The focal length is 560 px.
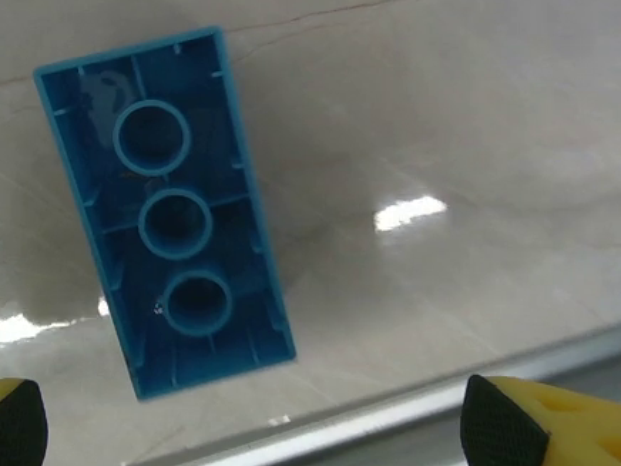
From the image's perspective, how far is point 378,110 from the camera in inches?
4.82

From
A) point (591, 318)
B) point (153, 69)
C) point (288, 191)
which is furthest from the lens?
point (591, 318)

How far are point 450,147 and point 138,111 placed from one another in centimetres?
7.0

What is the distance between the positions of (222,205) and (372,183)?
0.038 metres

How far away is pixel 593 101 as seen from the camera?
0.133m

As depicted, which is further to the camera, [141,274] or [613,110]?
[613,110]

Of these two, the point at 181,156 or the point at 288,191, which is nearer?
the point at 181,156

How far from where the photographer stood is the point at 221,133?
0.103 metres

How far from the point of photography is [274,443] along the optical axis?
14.3 centimetres

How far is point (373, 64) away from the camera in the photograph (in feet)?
0.391

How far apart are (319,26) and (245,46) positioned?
0.016 m

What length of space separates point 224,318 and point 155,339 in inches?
0.68

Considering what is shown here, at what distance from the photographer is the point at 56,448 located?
0.130 metres

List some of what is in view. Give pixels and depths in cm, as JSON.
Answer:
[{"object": "metal rail", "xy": [372, 465], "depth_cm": 15.3}, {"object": "pale marbled desk", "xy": [486, 66], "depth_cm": 12.5}]

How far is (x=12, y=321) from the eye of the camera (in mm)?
118

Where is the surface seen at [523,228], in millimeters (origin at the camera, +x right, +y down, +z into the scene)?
(50, -1, 139)

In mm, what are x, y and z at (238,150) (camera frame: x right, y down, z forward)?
(-13, -14, 96)

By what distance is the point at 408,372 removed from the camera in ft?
0.475
